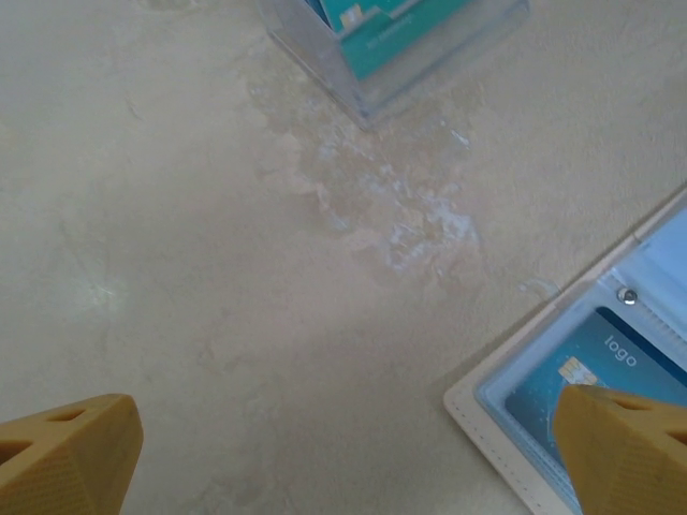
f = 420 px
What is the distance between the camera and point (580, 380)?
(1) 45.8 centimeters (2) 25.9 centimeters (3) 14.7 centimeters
3
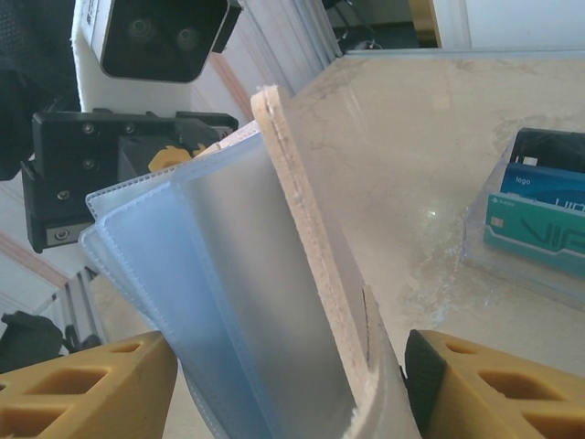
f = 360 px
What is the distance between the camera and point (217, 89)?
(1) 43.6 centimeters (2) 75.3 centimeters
2
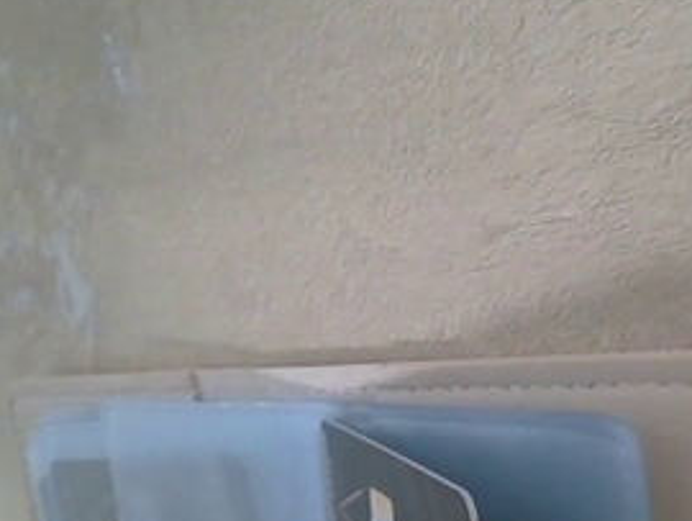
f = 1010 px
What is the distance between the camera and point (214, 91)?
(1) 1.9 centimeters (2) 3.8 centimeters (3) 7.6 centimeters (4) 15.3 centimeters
4
